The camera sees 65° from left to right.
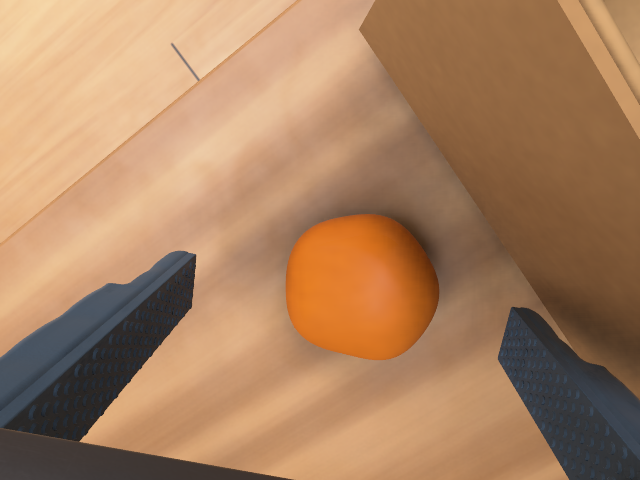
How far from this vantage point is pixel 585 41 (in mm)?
86

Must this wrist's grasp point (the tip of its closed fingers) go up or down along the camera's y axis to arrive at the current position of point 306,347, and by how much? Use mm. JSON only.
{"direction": "down", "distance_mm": 28}

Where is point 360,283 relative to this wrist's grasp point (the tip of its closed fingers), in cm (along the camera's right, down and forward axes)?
(0.5, -1.0, -0.7)

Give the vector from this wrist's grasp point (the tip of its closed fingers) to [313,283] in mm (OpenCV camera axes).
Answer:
(-14, -9, 1)

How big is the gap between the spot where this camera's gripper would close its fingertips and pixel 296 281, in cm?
2.5

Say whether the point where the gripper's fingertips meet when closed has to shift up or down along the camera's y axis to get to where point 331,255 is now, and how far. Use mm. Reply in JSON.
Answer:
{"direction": "up", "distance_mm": 21}

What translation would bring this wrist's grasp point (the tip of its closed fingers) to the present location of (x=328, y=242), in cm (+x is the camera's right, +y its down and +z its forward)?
(-0.8, -2.6, 0.2)

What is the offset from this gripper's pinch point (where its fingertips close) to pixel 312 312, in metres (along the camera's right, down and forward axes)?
(-0.015, 0.003, 0.003)

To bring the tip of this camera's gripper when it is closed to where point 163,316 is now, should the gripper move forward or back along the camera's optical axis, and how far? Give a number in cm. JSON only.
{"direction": "back", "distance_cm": 3.4}

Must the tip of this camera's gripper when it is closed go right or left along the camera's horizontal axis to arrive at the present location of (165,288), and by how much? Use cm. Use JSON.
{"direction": "left", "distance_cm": 6.4}

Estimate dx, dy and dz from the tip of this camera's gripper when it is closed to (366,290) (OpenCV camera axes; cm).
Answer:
(0.7, -0.7, -0.8)

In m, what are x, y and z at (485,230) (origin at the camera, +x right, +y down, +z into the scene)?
(0.078, -0.004, 0.237)

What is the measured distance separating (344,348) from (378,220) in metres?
0.06

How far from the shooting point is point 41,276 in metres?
0.26

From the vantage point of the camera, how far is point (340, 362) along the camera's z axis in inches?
10.17

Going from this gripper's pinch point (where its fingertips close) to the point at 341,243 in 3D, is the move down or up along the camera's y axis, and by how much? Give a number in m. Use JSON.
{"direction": "up", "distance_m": 0.026}

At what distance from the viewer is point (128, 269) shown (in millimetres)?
253

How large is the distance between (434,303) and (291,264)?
0.06m

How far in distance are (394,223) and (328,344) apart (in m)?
0.06

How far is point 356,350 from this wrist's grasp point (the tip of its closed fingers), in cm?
2.0
